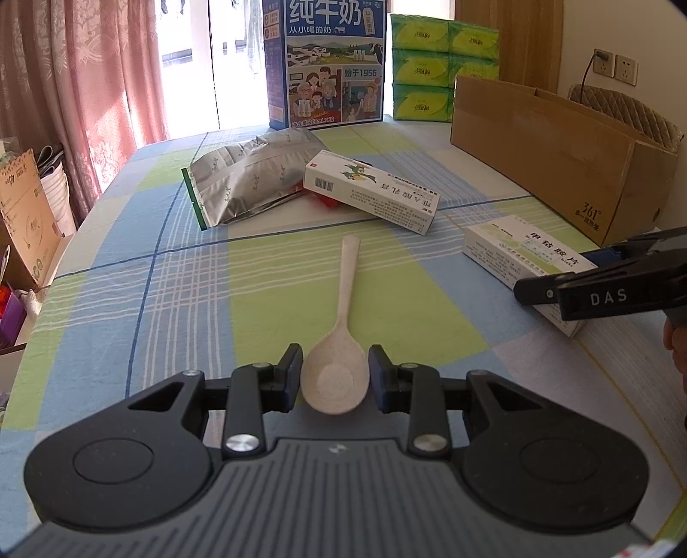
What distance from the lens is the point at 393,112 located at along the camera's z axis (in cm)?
63.5

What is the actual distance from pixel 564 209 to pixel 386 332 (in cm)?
29.4

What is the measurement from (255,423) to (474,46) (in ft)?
2.578

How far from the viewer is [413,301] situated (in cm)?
21.4

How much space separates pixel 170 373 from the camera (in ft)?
0.545

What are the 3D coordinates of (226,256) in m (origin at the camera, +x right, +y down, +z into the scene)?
(-0.093, -0.014, 0.258)

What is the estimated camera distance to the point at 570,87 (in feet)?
2.278

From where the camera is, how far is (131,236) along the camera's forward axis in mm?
287

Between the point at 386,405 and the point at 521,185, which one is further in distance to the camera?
the point at 521,185

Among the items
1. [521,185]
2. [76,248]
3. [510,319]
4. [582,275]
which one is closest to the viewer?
[582,275]

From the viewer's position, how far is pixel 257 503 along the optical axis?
0.142 feet

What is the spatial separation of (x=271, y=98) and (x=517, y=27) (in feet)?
2.479

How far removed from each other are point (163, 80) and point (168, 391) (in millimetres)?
1499

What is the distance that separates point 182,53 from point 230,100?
1.231 ft

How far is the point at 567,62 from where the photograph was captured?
0.688 meters

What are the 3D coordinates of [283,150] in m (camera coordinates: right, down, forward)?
(-0.057, -0.130, 0.318)

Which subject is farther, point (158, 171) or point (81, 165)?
point (81, 165)

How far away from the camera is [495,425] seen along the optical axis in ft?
0.202

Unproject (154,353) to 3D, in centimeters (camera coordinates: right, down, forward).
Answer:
(-11.7, 5.2, 17.7)

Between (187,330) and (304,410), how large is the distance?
100mm

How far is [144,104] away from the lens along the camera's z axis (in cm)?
109.5

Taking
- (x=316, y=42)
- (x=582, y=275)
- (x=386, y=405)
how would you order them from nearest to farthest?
1. (x=386, y=405)
2. (x=582, y=275)
3. (x=316, y=42)

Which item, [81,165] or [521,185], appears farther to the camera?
[81,165]
